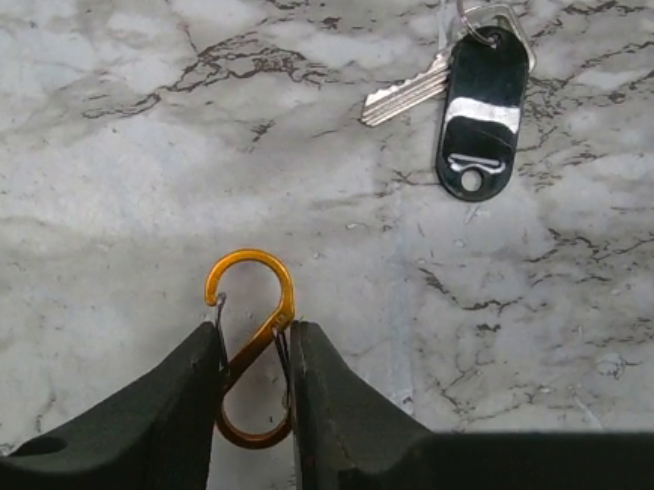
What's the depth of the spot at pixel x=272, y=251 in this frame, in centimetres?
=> 16.3 cm
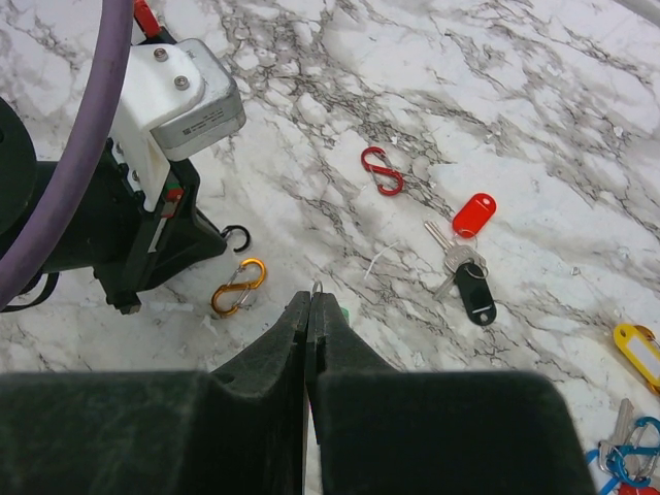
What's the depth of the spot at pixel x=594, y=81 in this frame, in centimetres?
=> 38.9 cm
